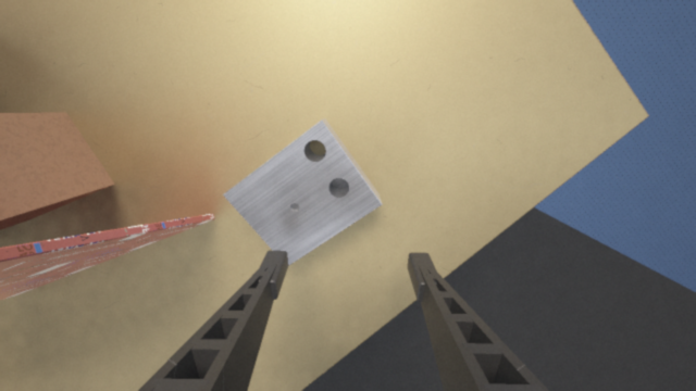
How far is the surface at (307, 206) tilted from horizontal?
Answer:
0°
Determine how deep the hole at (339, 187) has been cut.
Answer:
2 cm
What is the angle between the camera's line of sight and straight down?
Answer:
18°
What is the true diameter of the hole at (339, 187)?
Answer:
1 cm
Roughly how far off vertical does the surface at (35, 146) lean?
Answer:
0°
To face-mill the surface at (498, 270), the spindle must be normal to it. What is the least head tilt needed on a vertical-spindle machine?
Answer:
90°
